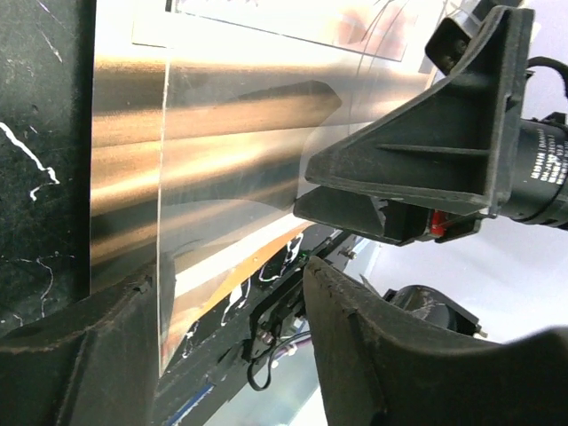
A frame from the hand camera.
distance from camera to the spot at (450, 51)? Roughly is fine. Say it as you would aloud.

twenty-eight centimetres

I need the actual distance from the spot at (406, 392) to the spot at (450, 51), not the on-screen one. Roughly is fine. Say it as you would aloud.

twenty-seven centimetres

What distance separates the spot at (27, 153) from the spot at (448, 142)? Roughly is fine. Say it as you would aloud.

eighteen centimetres

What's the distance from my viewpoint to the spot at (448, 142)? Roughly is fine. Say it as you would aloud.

nineteen centimetres

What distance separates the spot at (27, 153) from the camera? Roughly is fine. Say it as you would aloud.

eleven centimetres

